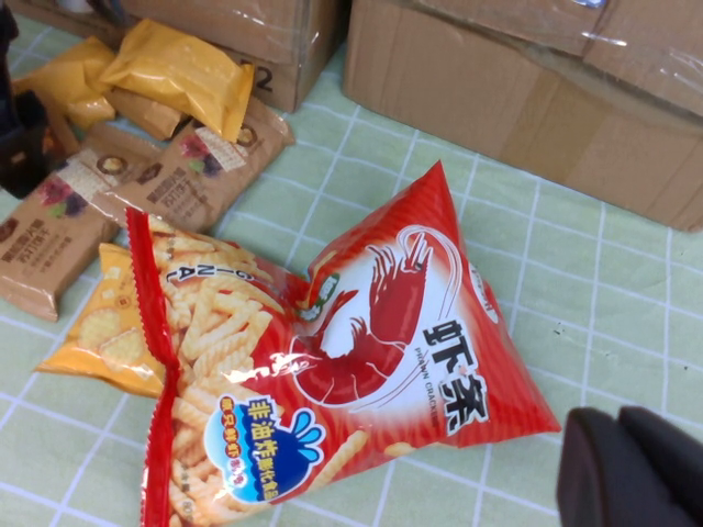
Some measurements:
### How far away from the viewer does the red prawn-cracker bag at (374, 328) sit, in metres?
roughly 0.314 metres

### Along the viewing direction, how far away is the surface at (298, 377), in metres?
roughly 0.298 metres

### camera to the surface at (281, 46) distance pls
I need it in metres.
roughly 0.447 metres

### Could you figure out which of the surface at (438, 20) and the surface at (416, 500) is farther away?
the surface at (438, 20)

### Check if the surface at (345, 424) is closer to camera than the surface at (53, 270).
yes

